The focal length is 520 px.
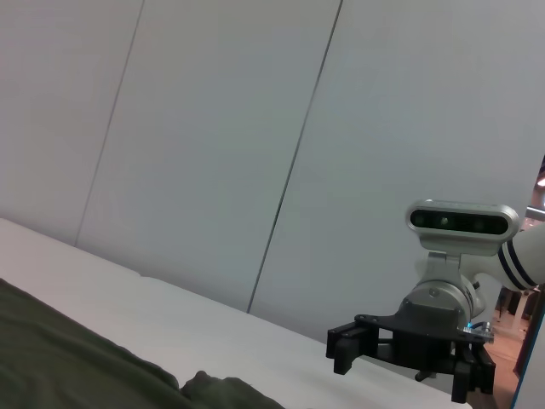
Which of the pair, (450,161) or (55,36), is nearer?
(450,161)

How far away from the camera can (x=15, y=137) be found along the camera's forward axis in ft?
3.55

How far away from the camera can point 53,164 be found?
1.06 m

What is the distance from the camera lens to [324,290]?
2.966 feet

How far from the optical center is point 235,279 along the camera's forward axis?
0.95 metres

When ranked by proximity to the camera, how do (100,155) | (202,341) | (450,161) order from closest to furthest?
(202,341), (450,161), (100,155)

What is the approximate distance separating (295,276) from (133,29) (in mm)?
569

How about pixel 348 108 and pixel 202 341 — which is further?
pixel 348 108

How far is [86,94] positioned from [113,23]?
0.486 feet

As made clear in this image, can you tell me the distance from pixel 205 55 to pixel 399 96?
0.36m

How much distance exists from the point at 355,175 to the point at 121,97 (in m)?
0.48

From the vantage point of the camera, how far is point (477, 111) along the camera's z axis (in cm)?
84.1

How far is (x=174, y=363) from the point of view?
58.9cm

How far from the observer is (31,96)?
1.07 metres

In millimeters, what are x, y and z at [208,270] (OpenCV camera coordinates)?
(-108, 117, 964)

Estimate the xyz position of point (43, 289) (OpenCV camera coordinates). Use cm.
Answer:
(-30.2, 11.1, 71.2)

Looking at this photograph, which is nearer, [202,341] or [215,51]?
[202,341]

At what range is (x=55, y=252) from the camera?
93.3cm

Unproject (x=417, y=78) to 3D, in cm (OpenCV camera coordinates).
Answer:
(25.1, -21.5, 86.7)

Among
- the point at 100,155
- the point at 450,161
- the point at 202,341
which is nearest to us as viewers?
the point at 202,341

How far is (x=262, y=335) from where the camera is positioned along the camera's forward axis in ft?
2.65

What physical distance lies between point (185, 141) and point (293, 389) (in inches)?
20.87

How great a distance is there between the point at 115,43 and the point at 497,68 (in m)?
0.70
